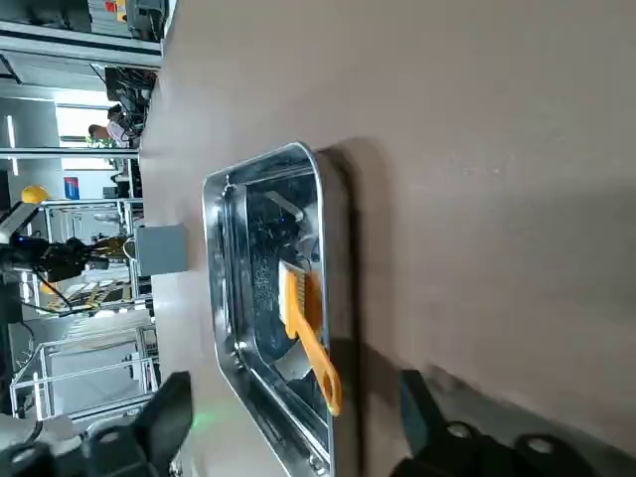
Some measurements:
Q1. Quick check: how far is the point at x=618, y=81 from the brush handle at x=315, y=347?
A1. 15.3 cm or so.

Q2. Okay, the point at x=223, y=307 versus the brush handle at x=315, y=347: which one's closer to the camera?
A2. The brush handle at x=315, y=347 is nearer the lens.

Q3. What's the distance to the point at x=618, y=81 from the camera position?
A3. 8.7 cm.

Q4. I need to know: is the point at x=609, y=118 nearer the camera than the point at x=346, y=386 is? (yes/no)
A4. yes

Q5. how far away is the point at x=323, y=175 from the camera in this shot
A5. About 17.6 cm.

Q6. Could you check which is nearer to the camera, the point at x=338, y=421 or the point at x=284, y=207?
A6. The closer one is the point at x=338, y=421.

